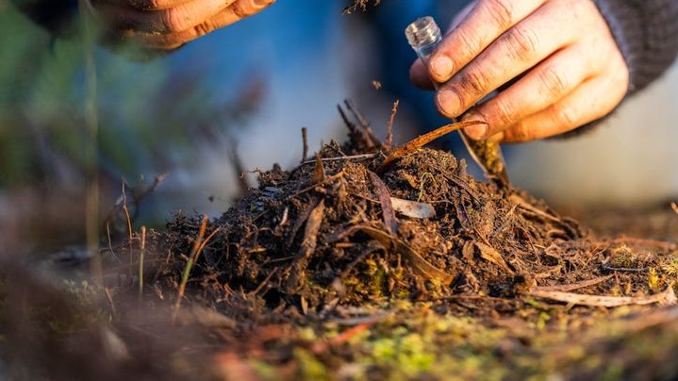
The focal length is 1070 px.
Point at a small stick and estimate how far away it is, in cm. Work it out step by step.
Location: (141, 266)
Edge pixels: (139, 304), (144, 226)
Span in the image = √((144 − 139)² + (304 − 226)²) = 78 px
True span ≈ 3.2 cm
Depth = focal length × true span ÷ span in the image = 1070 × 3.2 ÷ 78 = 43.9 cm
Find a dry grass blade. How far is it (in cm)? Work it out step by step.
Location: (604, 299)
Edge pixels: (527, 293), (676, 301)
Span in the image = √((676 − 527)² + (301 − 293)²) = 149 px
True span ≈ 6.0 cm
Depth = focal length × true span ÷ span in the image = 1070 × 6.0 ÷ 149 = 43.1 cm
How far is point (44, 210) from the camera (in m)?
0.68
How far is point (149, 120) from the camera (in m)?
0.57
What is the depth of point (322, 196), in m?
0.44
